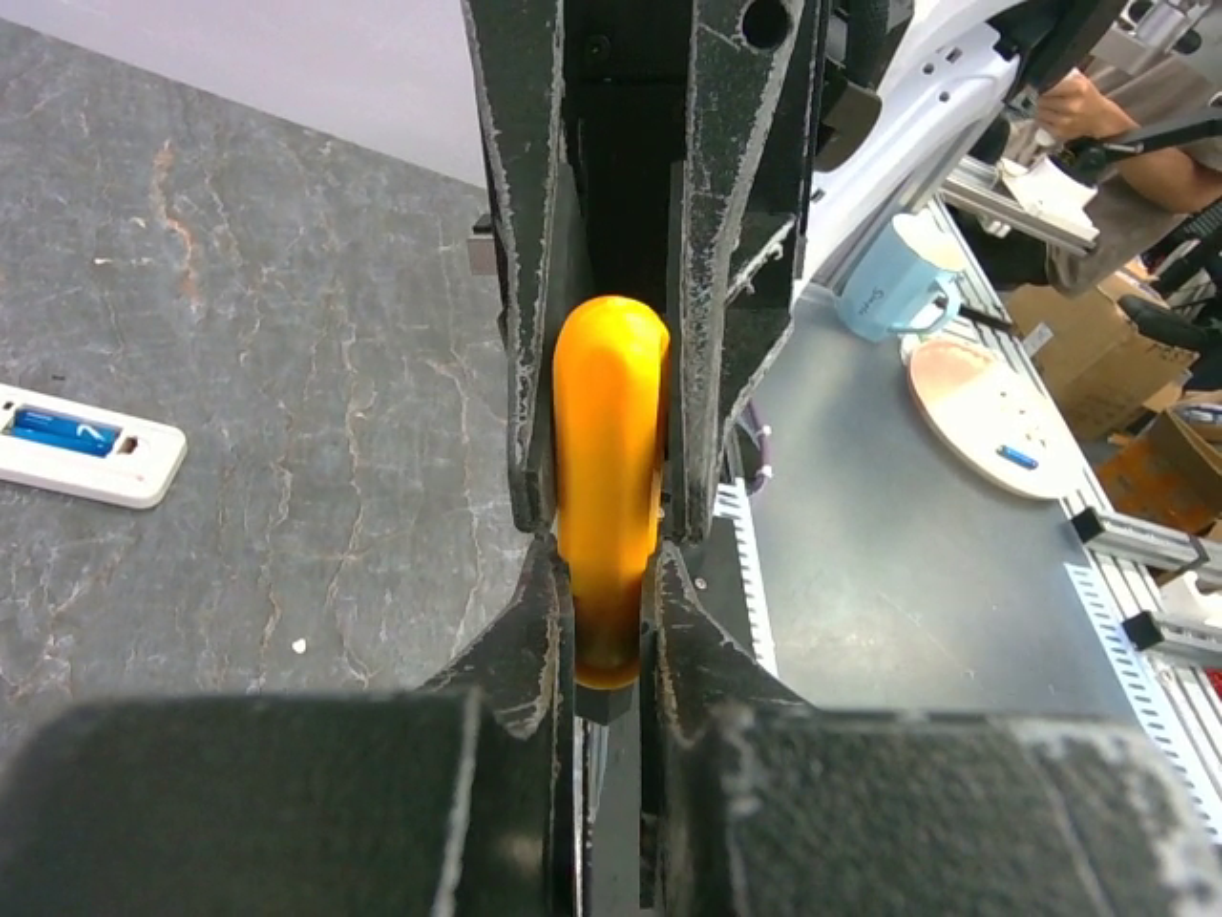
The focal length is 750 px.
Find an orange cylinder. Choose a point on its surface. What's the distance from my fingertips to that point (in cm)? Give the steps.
Where the fingertips would meet: at (610, 558), depth ≈ 14.9 cm
Orange cylinder: at (608, 367), depth ≈ 10.6 cm
Ahead = object depth - fingertip depth = 10.6 - 14.9 = -4.3 cm
Right of the fingertips ≈ 0.0 cm
Down from the fingertips ≈ -3.3 cm
Straight-line distance = sqrt(ahead^2 + right^2 + down^2) = sqrt((-4.3)^2 + 0.0^2 + (-3.3)^2) = 5.4 cm
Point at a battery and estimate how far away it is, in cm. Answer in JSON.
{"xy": [48, 428], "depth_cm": 36.4}
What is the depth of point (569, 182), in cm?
13.0
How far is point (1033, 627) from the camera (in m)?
0.603
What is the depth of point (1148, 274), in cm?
263.7
